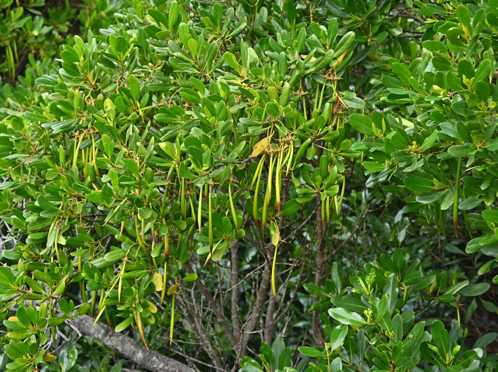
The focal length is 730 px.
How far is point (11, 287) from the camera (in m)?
1.947
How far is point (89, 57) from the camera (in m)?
1.999
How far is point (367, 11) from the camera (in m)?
1.955
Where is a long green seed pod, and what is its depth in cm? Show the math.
Pixel: (456, 197)
Edges: (455, 235), (459, 157)
Span in the image = √((459 - 455)² + (235 - 157)²) = 78 px
Physical span ≈ 17.9 cm
Distance from the camera = focal length · physical span / span in the image = 730 · 17.9 / 78 = 167.5 cm
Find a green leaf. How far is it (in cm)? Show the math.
Pixel: (346, 316)
Edges: (329, 310), (366, 323)
Span in the image = √((366 - 329)² + (323 - 310)²) = 39 px
Physical span ≈ 9.3 cm
Distance from the camera = focal length · physical span / span in the image = 730 · 9.3 / 39 = 174.1 cm
